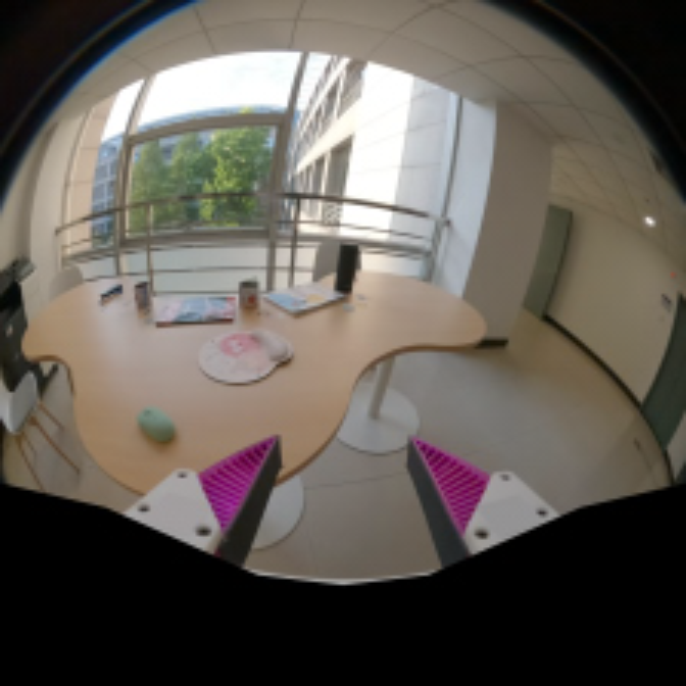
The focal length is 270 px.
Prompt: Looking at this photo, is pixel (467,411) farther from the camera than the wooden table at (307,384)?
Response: Yep.

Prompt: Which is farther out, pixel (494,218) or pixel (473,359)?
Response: Pixel (473,359).

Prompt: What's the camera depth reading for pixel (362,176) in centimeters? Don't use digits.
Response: Two hundred thirty-two centimetres.

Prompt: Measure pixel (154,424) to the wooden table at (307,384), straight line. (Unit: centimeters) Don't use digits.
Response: Thirty-five centimetres.

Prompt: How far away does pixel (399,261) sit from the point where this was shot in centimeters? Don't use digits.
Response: Two hundred fifty-eight centimetres.

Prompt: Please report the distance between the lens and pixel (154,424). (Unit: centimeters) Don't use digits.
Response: Thirty-nine centimetres.

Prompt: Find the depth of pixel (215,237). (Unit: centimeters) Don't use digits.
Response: One hundred ninety-seven centimetres.

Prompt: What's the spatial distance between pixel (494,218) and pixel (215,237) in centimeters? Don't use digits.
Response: Two hundred forty centimetres.

